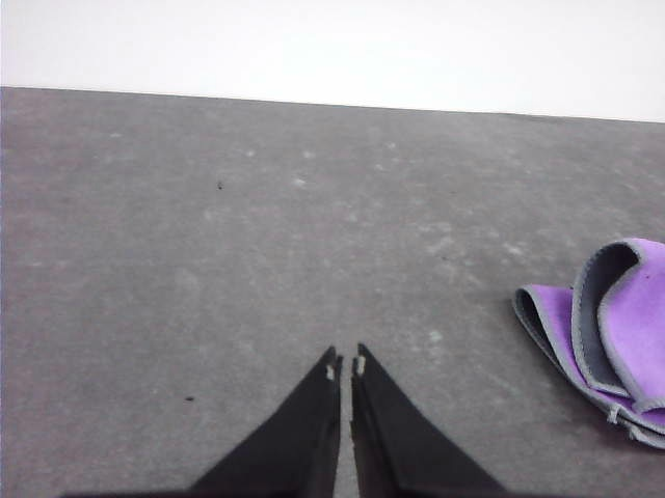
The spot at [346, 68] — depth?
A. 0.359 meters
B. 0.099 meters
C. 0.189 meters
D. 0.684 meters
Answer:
D
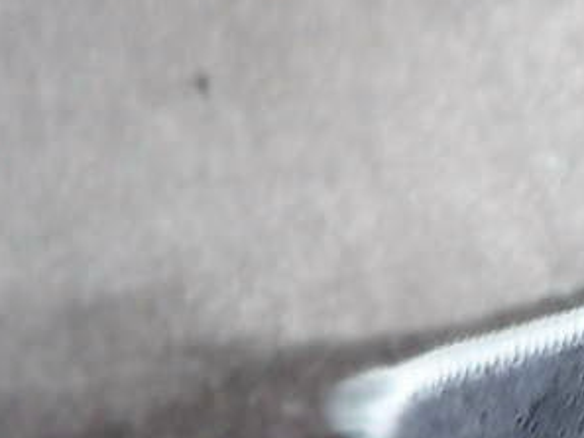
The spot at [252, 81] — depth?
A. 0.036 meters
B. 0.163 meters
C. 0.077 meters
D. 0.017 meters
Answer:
B
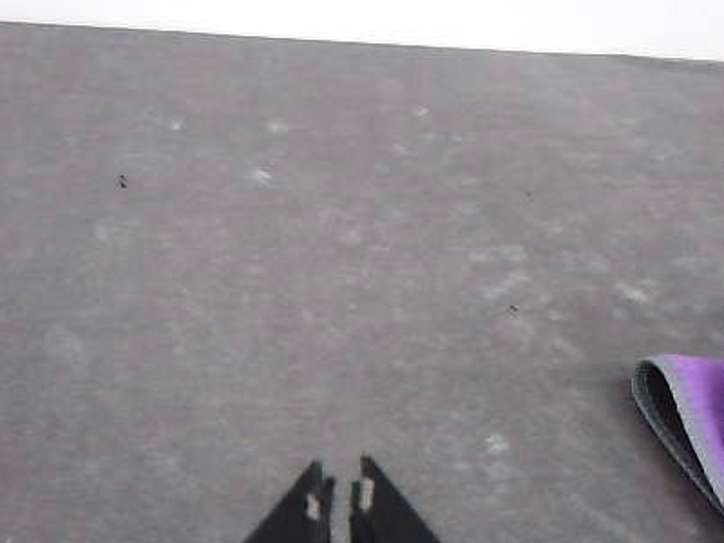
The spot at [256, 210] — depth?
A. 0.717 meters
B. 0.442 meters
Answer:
B
